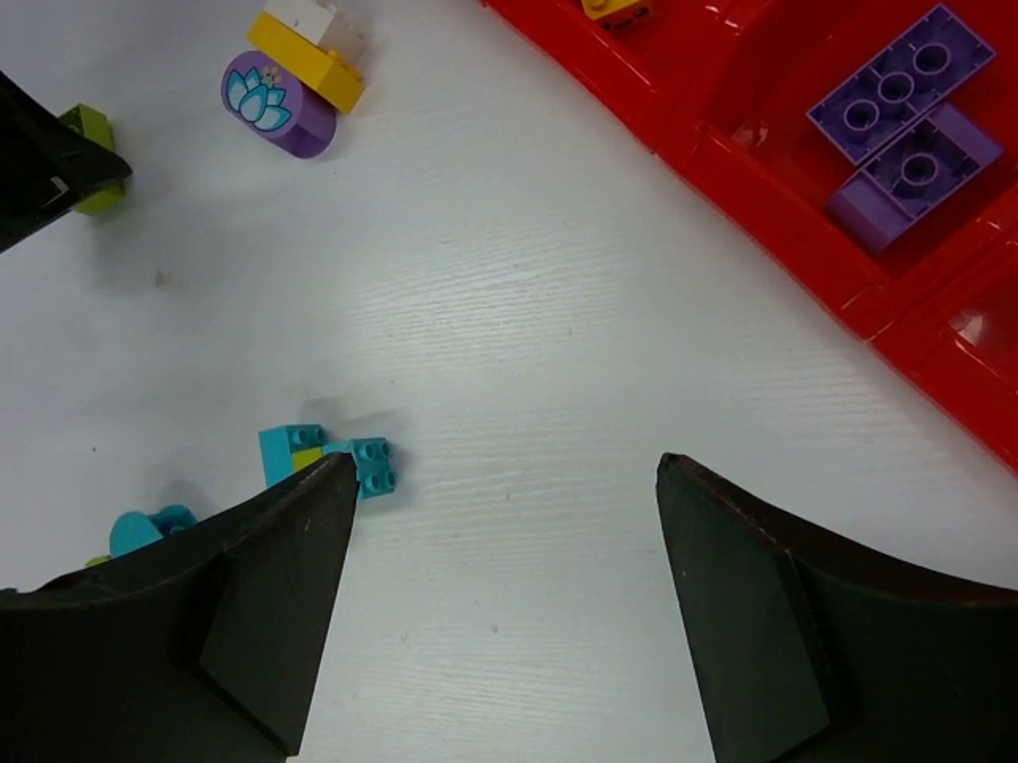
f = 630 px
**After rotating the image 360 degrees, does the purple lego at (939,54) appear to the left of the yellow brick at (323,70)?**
no

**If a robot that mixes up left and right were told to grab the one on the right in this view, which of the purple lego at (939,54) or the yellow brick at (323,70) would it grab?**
the yellow brick

